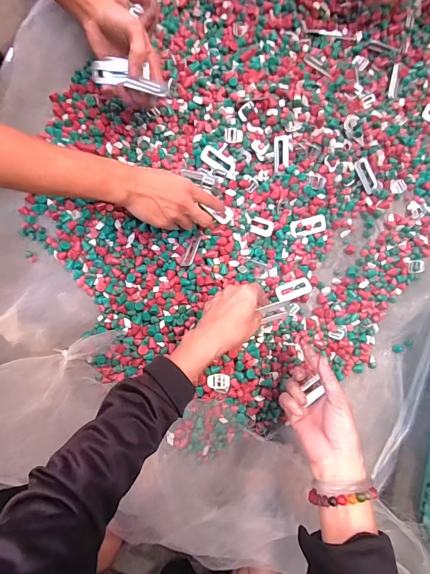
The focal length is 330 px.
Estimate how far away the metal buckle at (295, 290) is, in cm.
53.2
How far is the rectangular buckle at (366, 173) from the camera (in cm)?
54.0
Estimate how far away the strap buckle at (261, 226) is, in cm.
53.0
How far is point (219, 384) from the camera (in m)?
0.489
